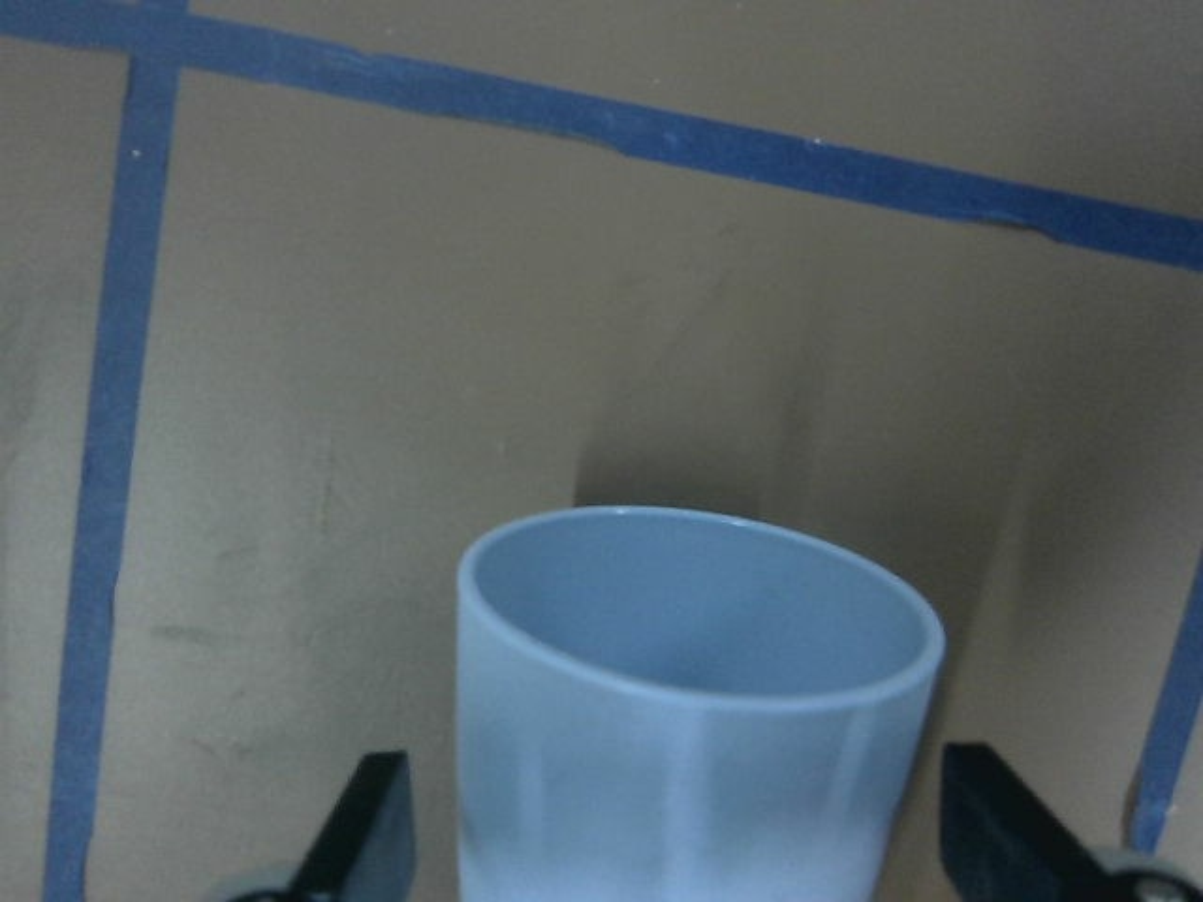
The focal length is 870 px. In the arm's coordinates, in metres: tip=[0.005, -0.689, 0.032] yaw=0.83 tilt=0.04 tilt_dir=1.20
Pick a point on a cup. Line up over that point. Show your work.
Cup: pixel (765, 750)
Spot straight below the gripper: (670, 768)
Offset right in the image ≈ 0.008 m
Offset up in the image ≈ 0.022 m
Image right, in the arm's axes = (cos(yaw), sin(yaw)) = (cos(0.83), sin(0.83)) = (0.675, 0.738)
Image up, in the arm's axes = (-sin(yaw), cos(yaw)) = (-0.738, 0.675)
Move = offset right · image right + offset up · image up = 0.008 · (0.675, 0.738) + 0.022 · (-0.738, 0.675) = (-0.011, 0.021) m
Target = tip + move = (0.005, -0.689) + (-0.011, 0.021) = (-0.006, -0.668) m
Distance to move = √((-0.011)² + 0.021²) = 0.024 m
Already lined up (within 0.02 m)? 0.024 ≥ 0.02, so no
